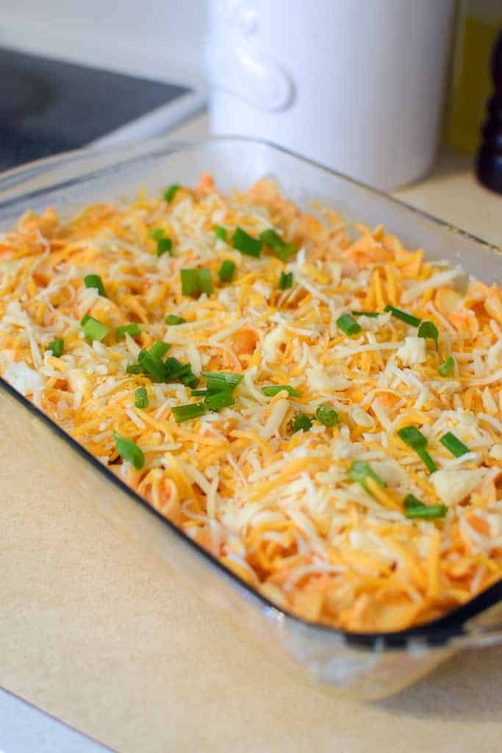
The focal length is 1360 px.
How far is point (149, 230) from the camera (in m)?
0.685
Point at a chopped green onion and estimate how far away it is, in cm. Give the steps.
Position in the image: (417, 444)
Edges: (403, 426), (436, 470)
Span in pixels = sqrt((436 - 403)^2 + (470 - 426)^2) = 55 px
Real span: about 2.1 cm
Depth = focal length * real span / span in pixels = 1360 * 2.1 / 55 = 51.9 cm
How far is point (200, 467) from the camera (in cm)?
52.2
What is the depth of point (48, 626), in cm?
51.1
